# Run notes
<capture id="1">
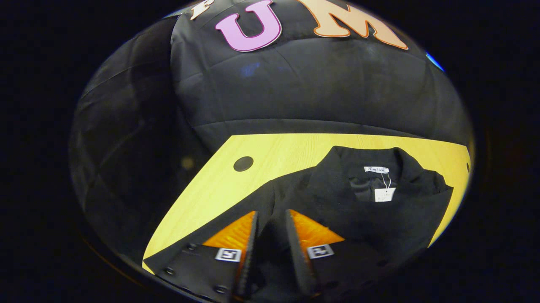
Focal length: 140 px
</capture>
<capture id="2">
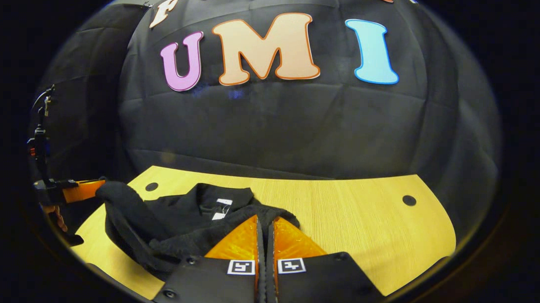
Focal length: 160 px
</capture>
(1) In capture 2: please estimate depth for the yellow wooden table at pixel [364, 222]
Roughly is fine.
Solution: 28 cm
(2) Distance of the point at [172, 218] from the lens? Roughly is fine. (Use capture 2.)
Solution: 29 cm
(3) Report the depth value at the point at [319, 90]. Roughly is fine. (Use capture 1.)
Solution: 38 cm
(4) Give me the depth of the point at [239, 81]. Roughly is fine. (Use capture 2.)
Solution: 50 cm
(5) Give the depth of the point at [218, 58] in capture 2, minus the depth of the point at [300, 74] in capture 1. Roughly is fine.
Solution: 12 cm
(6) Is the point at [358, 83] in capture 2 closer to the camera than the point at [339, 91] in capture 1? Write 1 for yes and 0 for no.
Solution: 0
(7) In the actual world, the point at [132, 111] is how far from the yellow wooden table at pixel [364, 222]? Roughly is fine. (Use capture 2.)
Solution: 115 cm
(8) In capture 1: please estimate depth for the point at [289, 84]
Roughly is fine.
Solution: 41 cm
